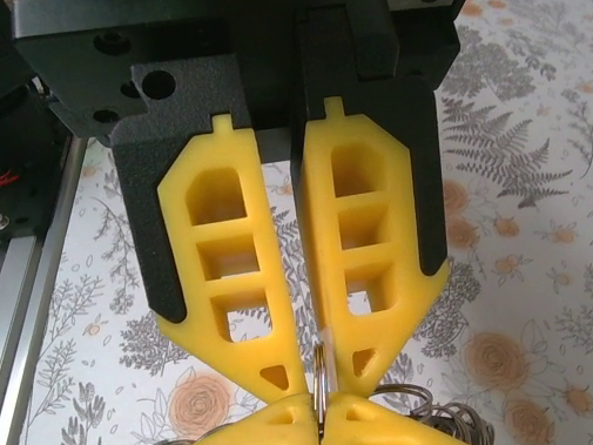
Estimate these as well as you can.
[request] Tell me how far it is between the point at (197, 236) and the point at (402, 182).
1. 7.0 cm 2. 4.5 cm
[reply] 2.
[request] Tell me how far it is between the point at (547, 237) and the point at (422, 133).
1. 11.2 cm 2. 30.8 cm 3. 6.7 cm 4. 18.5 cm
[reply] 2.
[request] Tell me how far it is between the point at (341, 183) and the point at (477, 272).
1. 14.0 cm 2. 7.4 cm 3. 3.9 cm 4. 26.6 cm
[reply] 4.
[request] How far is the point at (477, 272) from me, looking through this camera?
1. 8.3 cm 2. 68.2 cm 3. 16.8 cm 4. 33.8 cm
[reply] 4.
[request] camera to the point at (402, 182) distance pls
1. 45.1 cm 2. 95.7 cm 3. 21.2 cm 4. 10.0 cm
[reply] 4.
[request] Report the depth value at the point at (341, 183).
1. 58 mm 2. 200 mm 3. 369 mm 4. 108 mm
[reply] 4.
